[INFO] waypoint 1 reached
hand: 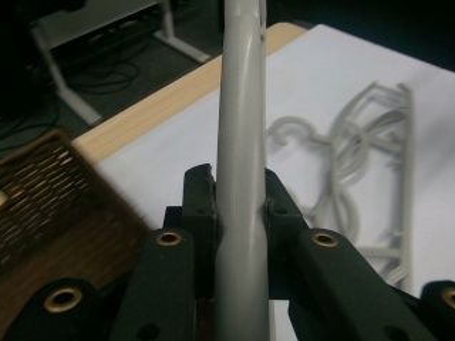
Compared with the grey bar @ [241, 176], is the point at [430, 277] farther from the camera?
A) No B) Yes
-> B)
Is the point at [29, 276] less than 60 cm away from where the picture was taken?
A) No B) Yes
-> B)
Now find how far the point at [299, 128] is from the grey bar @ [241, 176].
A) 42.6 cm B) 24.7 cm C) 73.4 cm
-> A)
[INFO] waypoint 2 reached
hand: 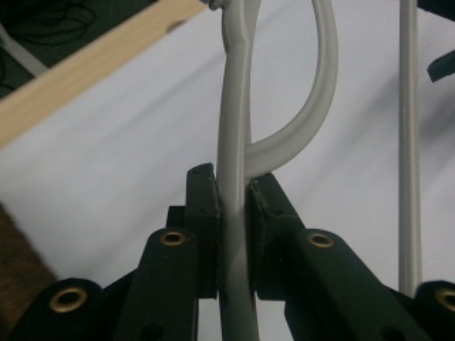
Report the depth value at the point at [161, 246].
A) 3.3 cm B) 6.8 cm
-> B)
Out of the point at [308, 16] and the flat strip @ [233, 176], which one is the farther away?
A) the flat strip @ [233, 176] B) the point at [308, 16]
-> B)
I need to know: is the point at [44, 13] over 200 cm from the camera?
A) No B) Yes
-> A)
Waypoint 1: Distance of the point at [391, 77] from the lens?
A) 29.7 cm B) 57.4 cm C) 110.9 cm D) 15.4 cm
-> B)
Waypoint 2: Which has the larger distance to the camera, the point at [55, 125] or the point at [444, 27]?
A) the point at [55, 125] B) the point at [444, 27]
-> B)
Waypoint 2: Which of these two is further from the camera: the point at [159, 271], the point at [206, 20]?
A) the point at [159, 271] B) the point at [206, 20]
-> B)
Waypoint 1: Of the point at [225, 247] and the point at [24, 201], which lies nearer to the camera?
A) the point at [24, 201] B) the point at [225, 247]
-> B)
